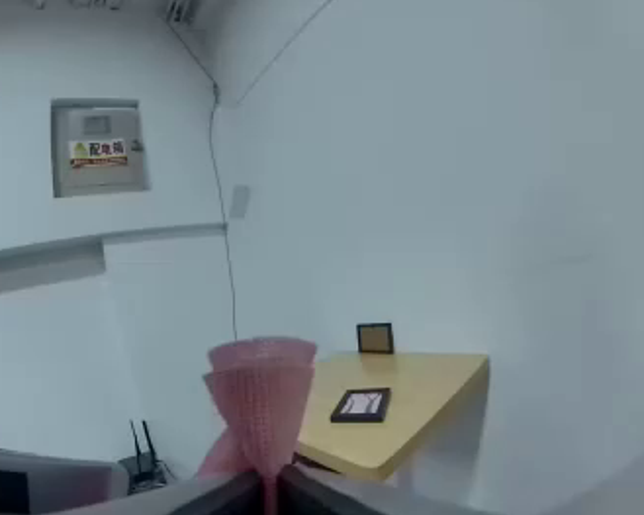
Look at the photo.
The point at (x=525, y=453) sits 697 mm from the camera.
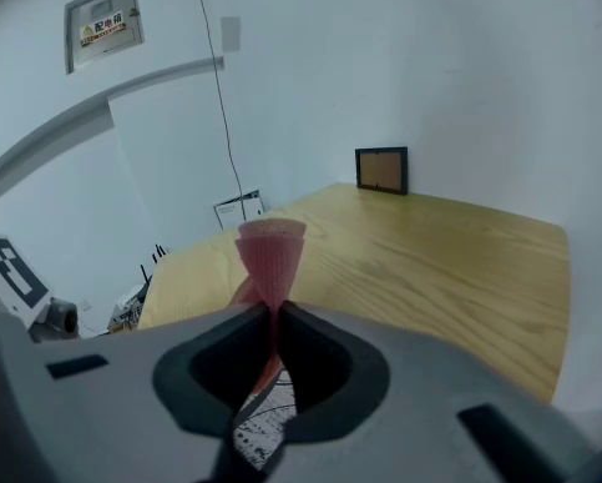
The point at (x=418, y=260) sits 244 mm from the camera.
